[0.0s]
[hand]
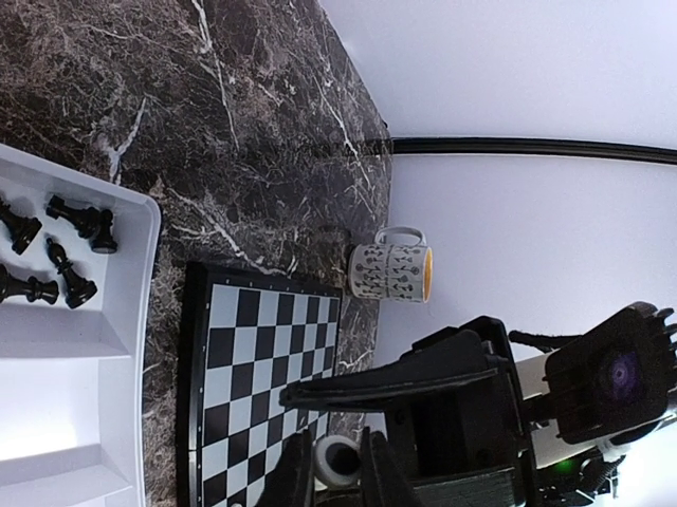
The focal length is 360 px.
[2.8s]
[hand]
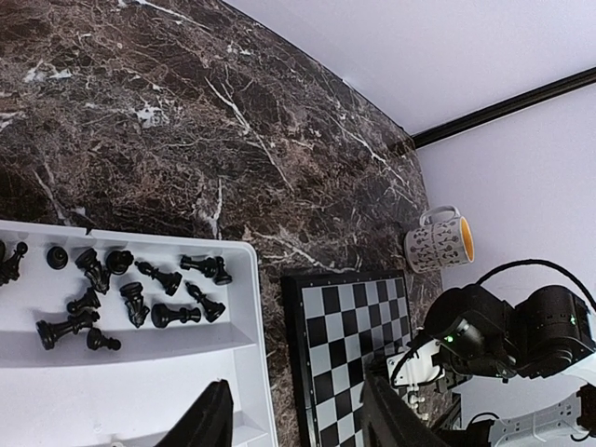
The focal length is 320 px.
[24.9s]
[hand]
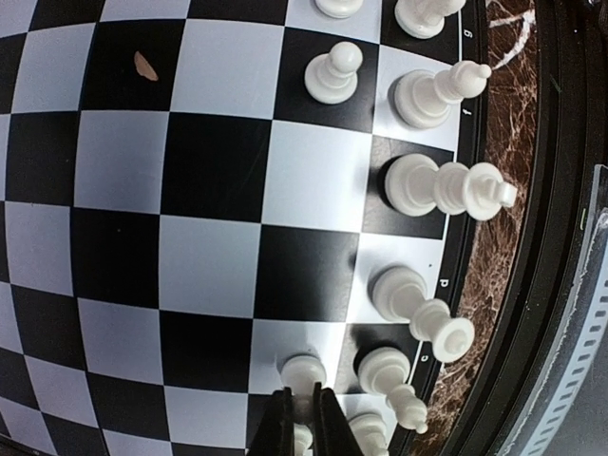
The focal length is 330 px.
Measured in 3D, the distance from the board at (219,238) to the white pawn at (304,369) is 0.050 m.
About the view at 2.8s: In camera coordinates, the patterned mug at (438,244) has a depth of 0.528 m.
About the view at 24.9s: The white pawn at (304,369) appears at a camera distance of 0.100 m.
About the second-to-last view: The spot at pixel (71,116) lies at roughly 0.208 m from the camera.
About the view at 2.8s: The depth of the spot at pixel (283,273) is 0.340 m.
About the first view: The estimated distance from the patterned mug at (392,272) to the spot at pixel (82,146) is 0.436 m.
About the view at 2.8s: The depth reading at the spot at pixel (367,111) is 0.629 m.
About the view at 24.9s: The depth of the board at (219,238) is 0.097 m.
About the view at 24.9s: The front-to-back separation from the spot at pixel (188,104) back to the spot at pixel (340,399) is 0.024 m.
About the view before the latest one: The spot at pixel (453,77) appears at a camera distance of 0.620 m.
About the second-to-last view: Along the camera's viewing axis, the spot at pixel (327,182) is 0.445 m out.
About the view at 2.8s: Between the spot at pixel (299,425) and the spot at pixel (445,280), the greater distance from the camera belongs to the spot at pixel (445,280).
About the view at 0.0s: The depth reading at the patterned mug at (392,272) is 0.525 m.
